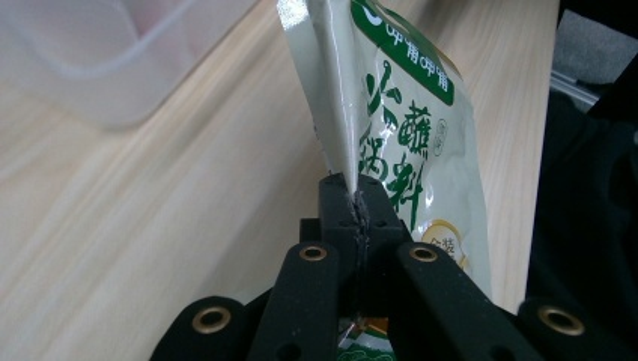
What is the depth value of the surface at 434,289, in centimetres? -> 6.2 centimetres.
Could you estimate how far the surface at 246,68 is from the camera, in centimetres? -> 21.2 centimetres.
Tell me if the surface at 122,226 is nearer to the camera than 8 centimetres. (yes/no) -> No.
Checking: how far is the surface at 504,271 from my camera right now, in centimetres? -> 17.3 centimetres.
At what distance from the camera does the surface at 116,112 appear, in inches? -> 7.0 inches.
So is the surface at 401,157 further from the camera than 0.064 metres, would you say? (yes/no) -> Yes.
